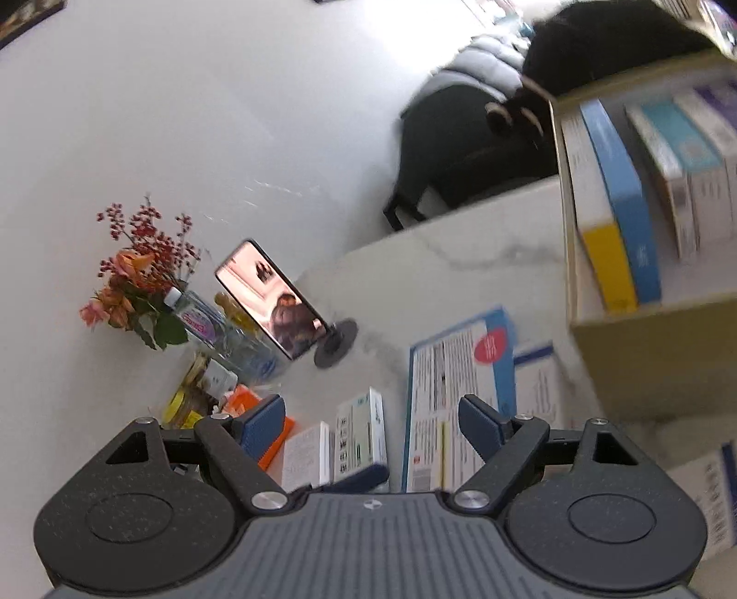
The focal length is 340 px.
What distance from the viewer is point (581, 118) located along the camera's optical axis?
24.9 cm

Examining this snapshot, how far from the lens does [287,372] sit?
0.55m

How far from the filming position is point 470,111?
890 mm

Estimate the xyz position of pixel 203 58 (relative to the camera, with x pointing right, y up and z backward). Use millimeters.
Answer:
(-477, 737, -681)

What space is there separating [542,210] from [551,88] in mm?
535

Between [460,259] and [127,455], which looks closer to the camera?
[127,455]

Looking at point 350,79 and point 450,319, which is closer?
point 450,319

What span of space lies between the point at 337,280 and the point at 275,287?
230 mm

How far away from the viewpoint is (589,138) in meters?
0.22

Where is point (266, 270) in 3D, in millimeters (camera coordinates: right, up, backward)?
(-132, 60, -418)

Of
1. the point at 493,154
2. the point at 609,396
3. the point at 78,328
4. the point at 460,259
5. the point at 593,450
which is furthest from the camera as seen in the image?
the point at 493,154

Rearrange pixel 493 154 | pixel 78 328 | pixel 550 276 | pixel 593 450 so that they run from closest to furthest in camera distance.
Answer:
pixel 593 450 < pixel 550 276 < pixel 78 328 < pixel 493 154

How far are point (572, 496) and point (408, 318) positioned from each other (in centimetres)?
37.3

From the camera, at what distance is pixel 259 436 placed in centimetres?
10.8

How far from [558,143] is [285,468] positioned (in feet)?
1.36

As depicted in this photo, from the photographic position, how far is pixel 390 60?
1.23m

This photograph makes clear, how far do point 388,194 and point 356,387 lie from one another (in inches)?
33.29

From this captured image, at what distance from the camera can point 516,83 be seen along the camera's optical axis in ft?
4.82

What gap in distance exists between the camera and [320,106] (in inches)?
37.16

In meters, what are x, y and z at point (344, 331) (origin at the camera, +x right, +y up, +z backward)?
(-0.040, -0.019, -0.505)

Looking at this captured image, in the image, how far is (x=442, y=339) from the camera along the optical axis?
1.079ft

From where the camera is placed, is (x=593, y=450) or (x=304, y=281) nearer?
(x=593, y=450)

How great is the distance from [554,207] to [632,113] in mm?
160
